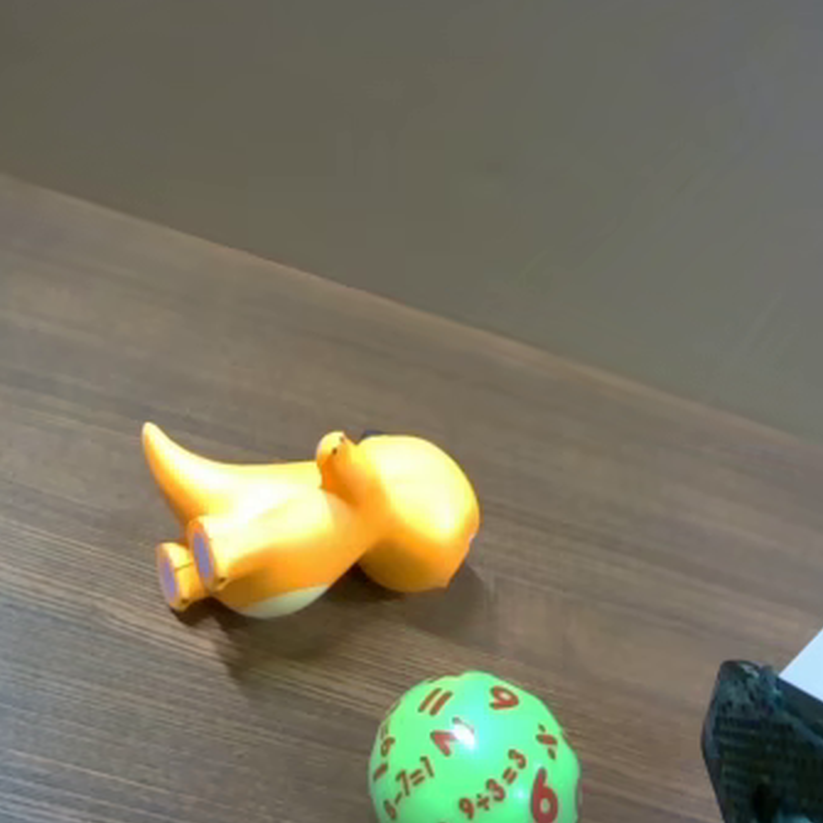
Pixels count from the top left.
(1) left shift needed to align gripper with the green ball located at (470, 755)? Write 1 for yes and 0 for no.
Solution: 0
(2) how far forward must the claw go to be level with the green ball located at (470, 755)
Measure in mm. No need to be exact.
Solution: 91
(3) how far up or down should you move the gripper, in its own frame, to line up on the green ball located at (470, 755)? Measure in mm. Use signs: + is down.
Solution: 115
